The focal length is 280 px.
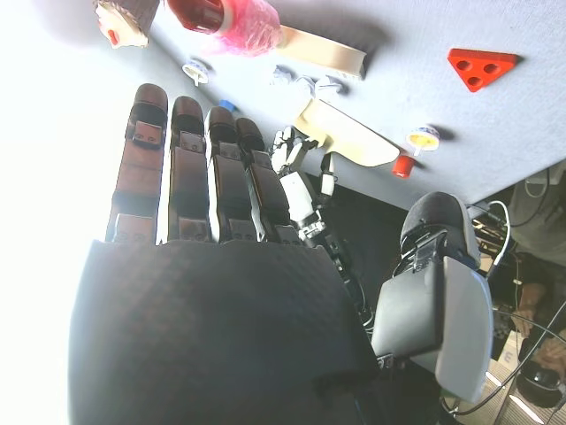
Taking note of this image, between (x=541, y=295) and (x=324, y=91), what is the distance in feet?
5.42

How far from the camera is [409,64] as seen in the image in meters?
0.28

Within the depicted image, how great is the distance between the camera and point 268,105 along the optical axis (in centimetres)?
52.6

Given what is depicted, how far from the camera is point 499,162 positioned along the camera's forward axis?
381 mm

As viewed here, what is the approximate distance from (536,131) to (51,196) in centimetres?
69.5

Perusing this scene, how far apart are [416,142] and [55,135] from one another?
0.56m

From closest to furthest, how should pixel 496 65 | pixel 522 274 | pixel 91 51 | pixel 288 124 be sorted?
pixel 496 65 < pixel 91 51 < pixel 288 124 < pixel 522 274

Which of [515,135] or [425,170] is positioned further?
[425,170]

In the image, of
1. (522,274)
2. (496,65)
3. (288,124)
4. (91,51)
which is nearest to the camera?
(496,65)

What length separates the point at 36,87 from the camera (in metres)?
0.40

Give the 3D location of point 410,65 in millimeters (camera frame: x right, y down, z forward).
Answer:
(130, -166, 282)

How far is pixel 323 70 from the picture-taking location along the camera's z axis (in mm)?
354

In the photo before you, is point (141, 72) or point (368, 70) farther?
point (141, 72)

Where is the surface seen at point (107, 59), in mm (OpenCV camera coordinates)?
(-286, -272, 437)

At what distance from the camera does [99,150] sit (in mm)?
498

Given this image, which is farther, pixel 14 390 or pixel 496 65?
pixel 14 390

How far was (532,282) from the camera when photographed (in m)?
1.38

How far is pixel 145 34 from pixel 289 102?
231 mm

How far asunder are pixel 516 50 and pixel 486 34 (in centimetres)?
2.9

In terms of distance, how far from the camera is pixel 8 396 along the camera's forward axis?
0.48 m

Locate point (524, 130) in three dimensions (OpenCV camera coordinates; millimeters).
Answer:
(267, -108, 298)

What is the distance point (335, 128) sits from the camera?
49.3cm

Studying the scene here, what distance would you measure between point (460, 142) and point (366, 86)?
0.15m
